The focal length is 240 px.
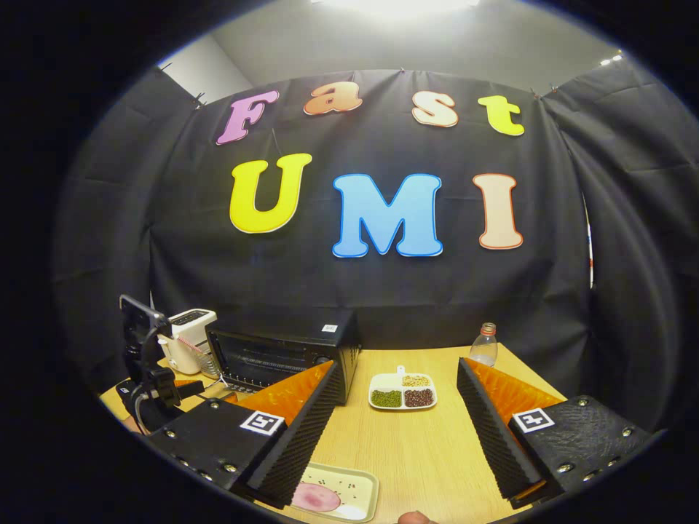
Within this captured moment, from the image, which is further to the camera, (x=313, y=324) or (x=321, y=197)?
(x=321, y=197)

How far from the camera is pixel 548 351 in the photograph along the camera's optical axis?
0.574 meters

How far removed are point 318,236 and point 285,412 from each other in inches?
26.10

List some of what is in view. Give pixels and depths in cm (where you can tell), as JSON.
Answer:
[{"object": "small pale tray", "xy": [357, 482]}, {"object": "oven", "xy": [277, 356], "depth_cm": 57.1}]

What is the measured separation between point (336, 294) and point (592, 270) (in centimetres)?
96.6

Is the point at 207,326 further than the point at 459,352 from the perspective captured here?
No

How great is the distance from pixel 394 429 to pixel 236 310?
69.1cm

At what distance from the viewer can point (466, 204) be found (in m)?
0.645

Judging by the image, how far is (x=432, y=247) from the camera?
0.658 metres

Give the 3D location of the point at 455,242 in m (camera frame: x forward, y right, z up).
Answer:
(0.655, 0.319, 0.069)

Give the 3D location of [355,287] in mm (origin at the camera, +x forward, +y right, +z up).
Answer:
(709, 18, -89)

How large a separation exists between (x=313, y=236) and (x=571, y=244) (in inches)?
36.18

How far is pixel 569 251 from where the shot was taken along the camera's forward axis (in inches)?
22.12

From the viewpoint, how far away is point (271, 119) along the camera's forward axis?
2.425ft

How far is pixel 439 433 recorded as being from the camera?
0.298m

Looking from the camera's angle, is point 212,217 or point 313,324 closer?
point 313,324

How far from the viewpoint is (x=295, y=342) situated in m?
0.419

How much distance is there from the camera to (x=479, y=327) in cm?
65.0
